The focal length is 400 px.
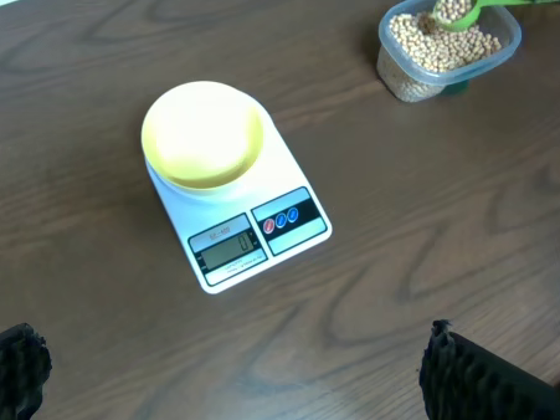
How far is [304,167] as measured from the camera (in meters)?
0.479

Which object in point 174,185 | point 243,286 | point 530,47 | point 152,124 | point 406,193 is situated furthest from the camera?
point 530,47

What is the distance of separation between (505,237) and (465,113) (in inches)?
6.55

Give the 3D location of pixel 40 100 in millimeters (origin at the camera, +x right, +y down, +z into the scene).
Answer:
(-292, -134, 462)

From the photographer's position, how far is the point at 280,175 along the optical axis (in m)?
0.445

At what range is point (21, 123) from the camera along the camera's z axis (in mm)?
448

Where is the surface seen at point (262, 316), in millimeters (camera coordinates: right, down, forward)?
(-19, 108, 410)

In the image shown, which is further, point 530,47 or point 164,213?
point 530,47

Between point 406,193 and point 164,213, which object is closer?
point 164,213

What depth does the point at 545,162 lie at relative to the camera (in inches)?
20.82

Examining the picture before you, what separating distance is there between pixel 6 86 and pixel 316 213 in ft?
1.331

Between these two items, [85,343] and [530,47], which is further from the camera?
[530,47]

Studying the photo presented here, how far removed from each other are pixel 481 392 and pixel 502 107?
557 millimetres

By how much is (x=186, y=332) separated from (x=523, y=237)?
389 mm

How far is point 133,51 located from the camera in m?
0.507

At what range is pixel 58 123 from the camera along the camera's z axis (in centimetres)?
45.5

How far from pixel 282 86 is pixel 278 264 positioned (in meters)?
0.231

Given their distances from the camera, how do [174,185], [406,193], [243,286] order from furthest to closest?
[406,193]
[243,286]
[174,185]

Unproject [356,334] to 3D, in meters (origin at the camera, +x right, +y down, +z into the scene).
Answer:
(0.077, 0.126, 0.418)

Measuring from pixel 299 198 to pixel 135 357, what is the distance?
0.232m

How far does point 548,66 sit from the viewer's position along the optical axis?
0.589m

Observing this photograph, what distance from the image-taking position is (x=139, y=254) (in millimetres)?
414

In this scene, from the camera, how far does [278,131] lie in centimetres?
49.2
